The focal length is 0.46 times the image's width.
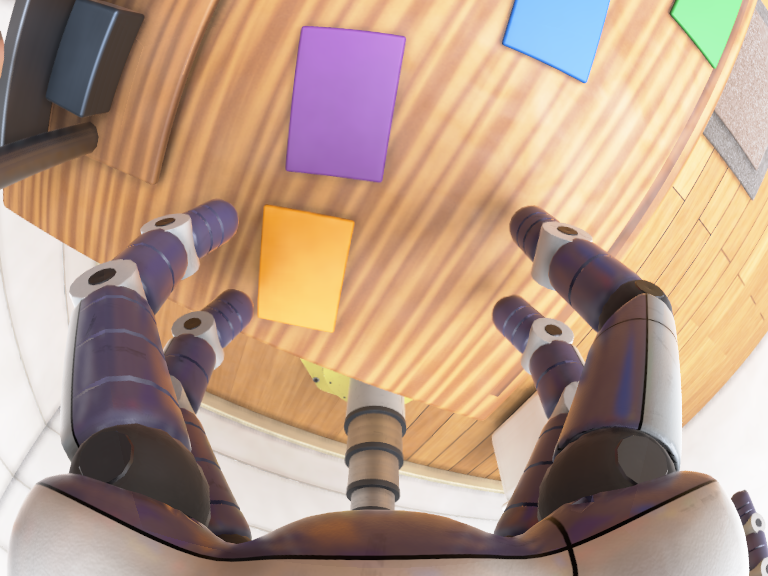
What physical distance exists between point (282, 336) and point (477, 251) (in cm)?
16.0

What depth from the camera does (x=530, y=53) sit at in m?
0.164

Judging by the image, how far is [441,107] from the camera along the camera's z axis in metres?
0.187

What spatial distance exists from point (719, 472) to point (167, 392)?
8.671 feet

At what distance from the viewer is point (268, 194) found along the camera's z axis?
8.43 inches

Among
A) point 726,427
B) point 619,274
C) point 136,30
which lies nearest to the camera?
point 619,274

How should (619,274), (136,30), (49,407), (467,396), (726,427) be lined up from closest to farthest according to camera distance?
(619,274) → (136,30) → (467,396) → (49,407) → (726,427)

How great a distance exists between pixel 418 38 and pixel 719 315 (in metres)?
1.977

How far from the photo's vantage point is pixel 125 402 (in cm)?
5.6

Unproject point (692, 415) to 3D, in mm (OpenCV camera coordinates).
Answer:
(2034, 841, 1619)

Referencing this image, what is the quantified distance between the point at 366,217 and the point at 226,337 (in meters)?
0.112

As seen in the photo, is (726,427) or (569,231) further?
(726,427)

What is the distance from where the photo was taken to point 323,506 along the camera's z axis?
1.272 metres

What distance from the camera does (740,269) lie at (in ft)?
3.557

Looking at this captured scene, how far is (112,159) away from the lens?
0.605 feet

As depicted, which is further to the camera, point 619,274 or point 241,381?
point 241,381

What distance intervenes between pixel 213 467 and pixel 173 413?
62mm

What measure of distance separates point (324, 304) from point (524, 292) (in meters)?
0.146

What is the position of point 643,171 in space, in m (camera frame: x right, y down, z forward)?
(0.185, -0.083, 0.198)

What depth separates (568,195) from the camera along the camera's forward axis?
0.211 meters

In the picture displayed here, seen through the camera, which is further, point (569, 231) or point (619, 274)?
point (569, 231)

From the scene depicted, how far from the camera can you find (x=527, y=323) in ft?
0.629

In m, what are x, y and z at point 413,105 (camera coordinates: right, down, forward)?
(0.017, -0.105, 0.187)
